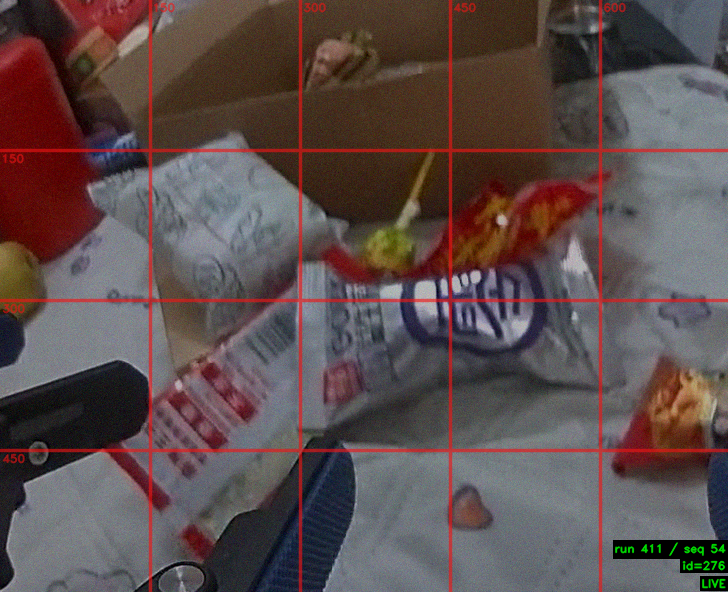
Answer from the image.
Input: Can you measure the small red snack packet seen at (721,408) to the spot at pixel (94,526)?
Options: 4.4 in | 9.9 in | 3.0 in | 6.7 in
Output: 9.9 in
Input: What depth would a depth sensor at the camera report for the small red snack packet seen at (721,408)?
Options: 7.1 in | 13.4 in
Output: 7.1 in
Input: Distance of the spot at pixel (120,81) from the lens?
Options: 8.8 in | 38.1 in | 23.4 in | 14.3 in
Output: 14.3 in
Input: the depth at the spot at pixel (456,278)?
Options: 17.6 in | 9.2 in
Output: 9.2 in
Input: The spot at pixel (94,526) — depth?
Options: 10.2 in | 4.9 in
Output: 10.2 in
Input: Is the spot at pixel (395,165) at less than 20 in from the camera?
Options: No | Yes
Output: Yes
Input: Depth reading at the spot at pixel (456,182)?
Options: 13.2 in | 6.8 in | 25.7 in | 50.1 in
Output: 13.2 in
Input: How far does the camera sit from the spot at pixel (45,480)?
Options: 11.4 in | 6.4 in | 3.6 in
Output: 11.4 in
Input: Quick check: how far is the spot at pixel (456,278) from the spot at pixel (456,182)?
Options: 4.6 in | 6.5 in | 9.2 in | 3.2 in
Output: 4.6 in
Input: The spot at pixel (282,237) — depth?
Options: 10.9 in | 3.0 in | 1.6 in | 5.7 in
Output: 10.9 in
